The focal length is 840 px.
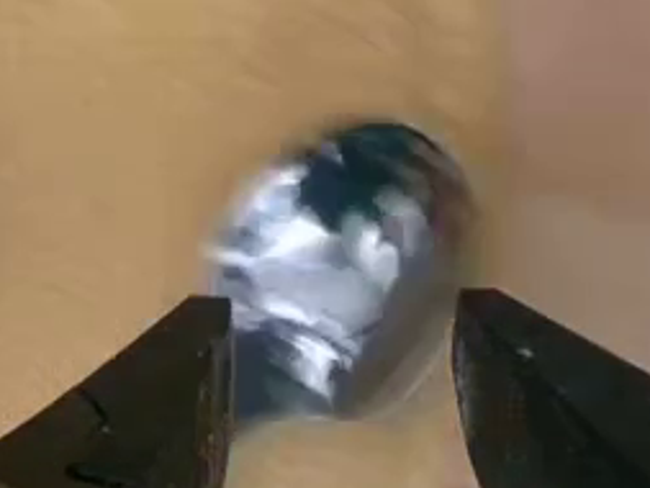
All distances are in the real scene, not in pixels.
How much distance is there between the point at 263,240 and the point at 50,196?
1.59 inches

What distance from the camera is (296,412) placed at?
0.131 meters

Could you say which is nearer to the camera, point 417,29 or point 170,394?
point 170,394

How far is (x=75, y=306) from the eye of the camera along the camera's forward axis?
0.142m

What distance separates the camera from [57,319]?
144mm

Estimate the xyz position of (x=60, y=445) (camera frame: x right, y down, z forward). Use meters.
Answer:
(-0.021, 0.016, 0.065)

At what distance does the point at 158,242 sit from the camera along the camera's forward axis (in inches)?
5.25

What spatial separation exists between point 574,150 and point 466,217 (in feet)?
0.058

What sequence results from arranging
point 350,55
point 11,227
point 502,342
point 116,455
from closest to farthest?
point 116,455
point 502,342
point 350,55
point 11,227

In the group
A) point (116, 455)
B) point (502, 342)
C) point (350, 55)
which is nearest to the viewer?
point (116, 455)

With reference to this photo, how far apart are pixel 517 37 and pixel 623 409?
56 mm

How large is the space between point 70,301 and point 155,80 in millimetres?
42

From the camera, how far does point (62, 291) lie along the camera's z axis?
14.2 cm

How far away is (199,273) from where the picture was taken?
13.3 centimetres

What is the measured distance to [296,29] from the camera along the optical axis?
118mm

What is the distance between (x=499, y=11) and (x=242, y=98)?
0.039 meters

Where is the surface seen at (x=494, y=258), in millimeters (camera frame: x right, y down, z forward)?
(24, 2, 121)

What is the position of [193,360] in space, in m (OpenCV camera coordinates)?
(-0.013, 0.011, 0.082)

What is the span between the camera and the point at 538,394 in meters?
0.085

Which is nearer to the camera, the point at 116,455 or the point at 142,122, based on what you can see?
the point at 116,455

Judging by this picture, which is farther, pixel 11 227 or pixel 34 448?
pixel 11 227

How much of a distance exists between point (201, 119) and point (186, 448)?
62mm

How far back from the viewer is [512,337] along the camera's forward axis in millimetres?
92
